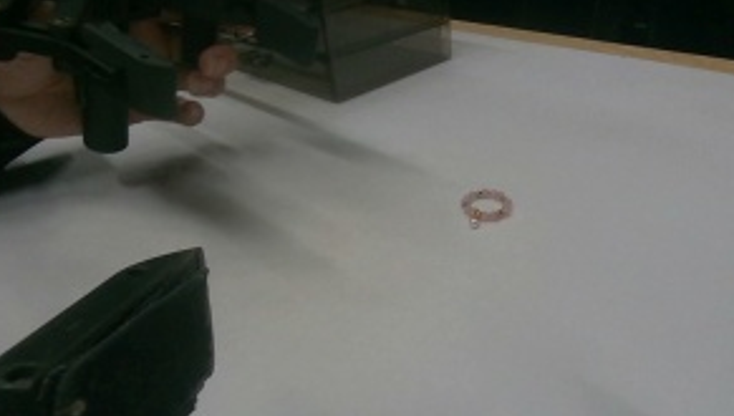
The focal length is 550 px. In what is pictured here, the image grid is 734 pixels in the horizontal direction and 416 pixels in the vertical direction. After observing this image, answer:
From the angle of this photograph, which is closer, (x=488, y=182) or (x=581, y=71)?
(x=488, y=182)

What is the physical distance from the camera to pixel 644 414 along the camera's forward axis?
0.160 metres

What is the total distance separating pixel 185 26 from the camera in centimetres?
31.4

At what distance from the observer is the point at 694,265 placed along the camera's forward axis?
8.53 inches

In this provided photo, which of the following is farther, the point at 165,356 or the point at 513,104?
the point at 513,104

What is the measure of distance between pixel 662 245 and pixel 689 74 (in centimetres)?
24.0

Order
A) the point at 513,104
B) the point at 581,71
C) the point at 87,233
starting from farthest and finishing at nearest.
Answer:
the point at 581,71 → the point at 513,104 → the point at 87,233

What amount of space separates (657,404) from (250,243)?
0.648 ft

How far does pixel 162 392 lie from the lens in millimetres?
80

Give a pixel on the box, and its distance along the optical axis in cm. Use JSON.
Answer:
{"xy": [374, 13], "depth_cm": 43.7}

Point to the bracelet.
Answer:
[488, 205]

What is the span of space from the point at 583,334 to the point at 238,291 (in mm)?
148

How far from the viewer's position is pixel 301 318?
22.8 cm

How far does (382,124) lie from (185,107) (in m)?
0.129

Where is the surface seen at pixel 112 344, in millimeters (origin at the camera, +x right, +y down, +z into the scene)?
(-31, 17, 70)

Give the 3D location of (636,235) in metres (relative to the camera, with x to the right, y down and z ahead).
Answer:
(0.124, 0.013, 0.241)

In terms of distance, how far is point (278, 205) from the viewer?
0.313 metres

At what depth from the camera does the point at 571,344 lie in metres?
0.192

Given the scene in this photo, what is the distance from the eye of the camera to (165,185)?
14.02 inches
